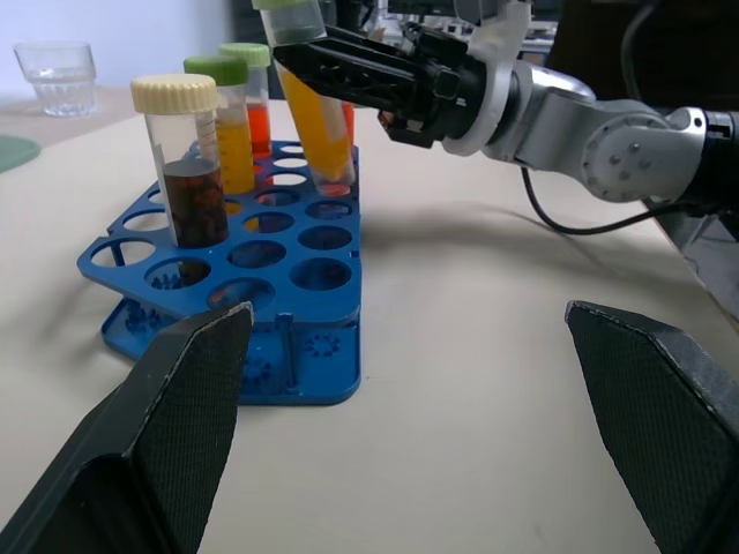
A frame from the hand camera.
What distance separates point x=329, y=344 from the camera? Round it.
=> Point x=329, y=344 sits about 9 inches away.
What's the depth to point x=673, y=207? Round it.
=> The camera is 12 inches from point x=673, y=207.
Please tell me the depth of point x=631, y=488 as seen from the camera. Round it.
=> Roughly 3 inches from the viewpoint.
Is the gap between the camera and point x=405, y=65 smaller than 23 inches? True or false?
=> True.
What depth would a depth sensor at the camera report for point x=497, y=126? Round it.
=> Roughly 11 inches.
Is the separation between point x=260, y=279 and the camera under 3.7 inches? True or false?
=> False.
